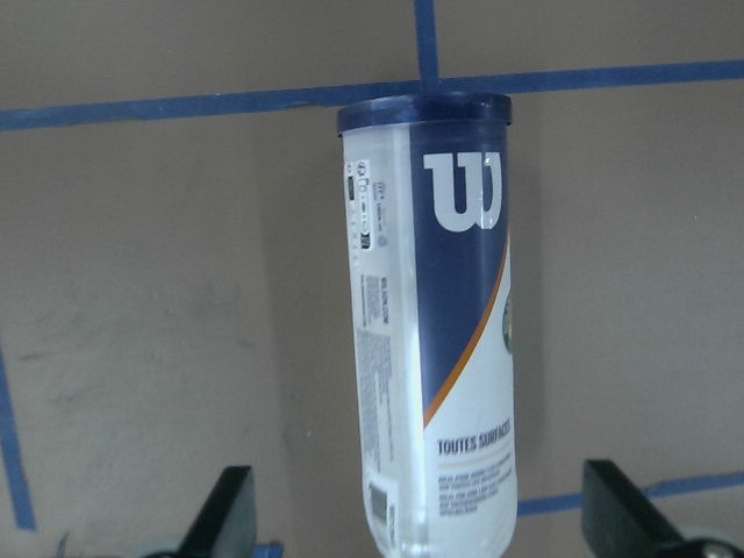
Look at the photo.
Input: What is the projected distance from the fingertips to the can near (424, 156) along the approach direction? Report lengths in millimetres. Reply in plain English.
Output: About 57 mm.
Input: How far across, left or right, is the can near (424, 156) from the jaws? Report lengths in millimetres. Reply in plain English.
Output: 7 mm to the right, roughly.
Input: gripper cam: up or down to line up with the can near (424, 156)? Reply in plain English.
Output: It's up.
